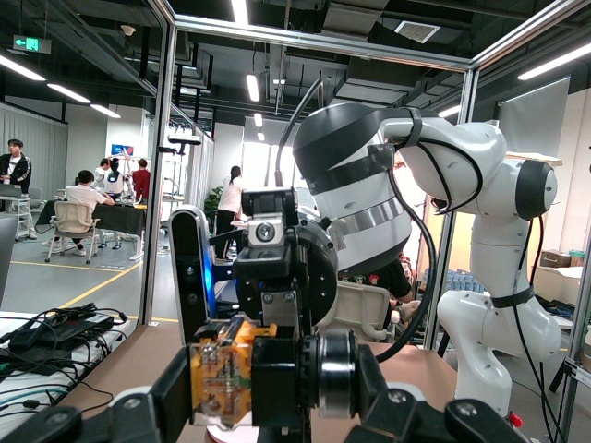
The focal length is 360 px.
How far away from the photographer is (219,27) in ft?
4.407

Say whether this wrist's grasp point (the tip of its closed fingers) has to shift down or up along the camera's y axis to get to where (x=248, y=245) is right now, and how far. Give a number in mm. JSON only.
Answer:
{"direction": "up", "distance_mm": 52}

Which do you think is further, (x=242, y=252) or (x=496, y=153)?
(x=496, y=153)

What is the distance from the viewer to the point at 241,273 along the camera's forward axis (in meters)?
0.170

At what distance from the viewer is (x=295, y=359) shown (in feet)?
0.455

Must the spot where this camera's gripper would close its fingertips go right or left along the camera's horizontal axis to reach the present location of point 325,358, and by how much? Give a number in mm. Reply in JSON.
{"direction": "right", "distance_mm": 21}

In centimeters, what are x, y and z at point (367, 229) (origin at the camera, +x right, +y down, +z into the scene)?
(7.5, 0.4, 39.1)

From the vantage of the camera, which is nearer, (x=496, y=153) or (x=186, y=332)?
(x=186, y=332)

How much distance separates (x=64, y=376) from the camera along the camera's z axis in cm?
98.2

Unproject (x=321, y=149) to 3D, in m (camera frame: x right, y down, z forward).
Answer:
(0.026, -0.084, 0.397)

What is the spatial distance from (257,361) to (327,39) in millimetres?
1476

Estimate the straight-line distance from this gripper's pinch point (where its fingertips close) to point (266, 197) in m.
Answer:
0.084

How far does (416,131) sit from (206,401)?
0.471 metres

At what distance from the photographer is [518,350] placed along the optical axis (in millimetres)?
748

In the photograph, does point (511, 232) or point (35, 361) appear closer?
point (511, 232)

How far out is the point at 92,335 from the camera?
1.193 meters

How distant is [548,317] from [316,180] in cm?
66.3

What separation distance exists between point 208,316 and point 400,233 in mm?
236

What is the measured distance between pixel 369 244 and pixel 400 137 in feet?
0.651

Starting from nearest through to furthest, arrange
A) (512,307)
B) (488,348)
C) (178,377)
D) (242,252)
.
(178,377) < (242,252) < (512,307) < (488,348)

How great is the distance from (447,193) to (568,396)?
1.693 metres

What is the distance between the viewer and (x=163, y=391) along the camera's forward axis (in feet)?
0.393

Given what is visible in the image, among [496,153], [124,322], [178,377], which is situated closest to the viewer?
[178,377]

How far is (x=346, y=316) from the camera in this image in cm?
222.8

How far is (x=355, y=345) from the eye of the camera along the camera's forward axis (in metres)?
0.146

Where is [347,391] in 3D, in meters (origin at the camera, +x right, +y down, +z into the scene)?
(0.019, 0.063, 0.135)

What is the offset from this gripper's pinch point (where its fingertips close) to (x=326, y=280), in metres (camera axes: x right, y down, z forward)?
(0.031, -0.021, 0.105)
